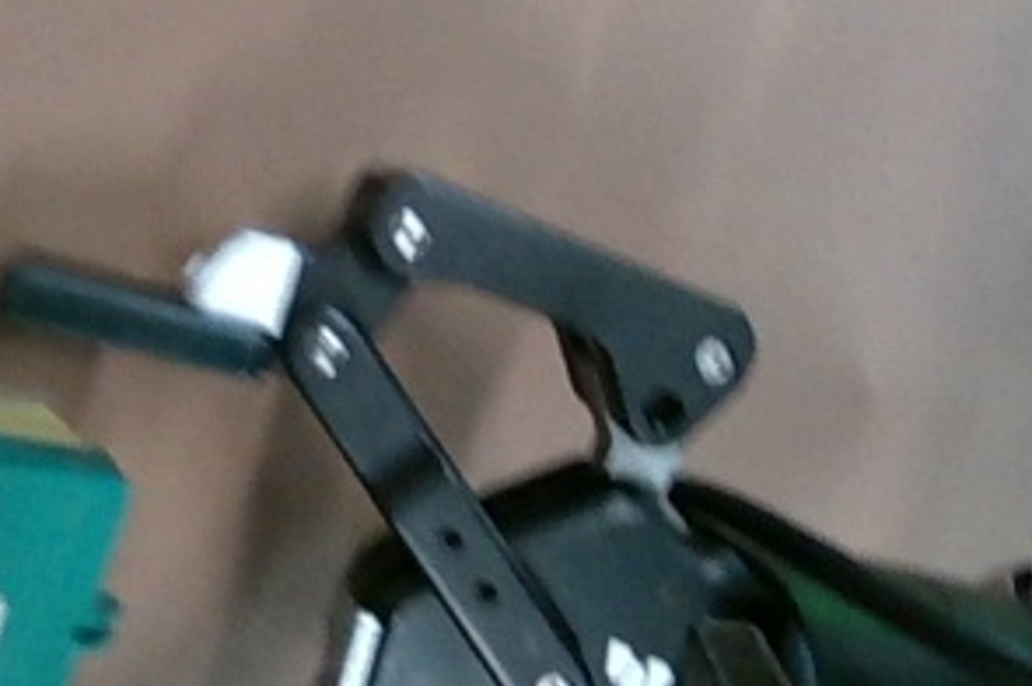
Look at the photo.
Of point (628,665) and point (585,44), point (585,44) is lower.
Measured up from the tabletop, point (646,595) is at 70 mm.
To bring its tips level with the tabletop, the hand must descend 60 mm.
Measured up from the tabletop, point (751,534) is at 73 mm.
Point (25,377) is 0 mm above the tabletop.
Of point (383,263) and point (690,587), point (690,587) is higher.
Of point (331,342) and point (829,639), point (331,342) is lower.
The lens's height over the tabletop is 184 mm.
